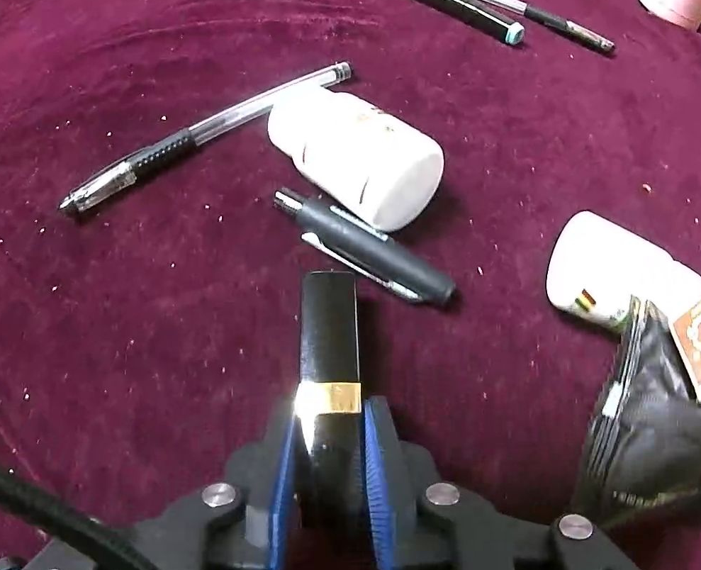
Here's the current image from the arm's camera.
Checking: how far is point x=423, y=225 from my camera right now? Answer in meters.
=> 0.158 meters
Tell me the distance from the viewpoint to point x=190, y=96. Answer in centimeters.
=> 19.2 centimeters
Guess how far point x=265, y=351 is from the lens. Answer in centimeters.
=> 13.6 centimeters
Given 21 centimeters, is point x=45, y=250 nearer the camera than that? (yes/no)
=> Yes
